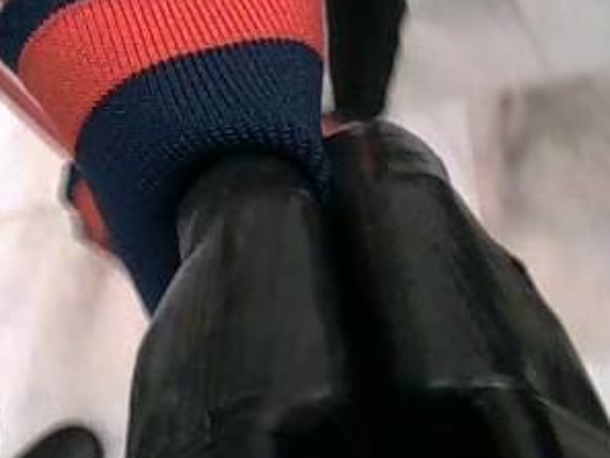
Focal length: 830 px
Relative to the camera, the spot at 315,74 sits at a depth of 0.09 metres.
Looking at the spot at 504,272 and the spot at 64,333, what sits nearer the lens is the spot at 504,272.
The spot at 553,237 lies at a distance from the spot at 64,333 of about 0.53 metres.
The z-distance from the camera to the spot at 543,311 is 0.08 metres.
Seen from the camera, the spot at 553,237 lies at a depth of 0.85 metres.
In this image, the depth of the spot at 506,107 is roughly 0.91 metres.
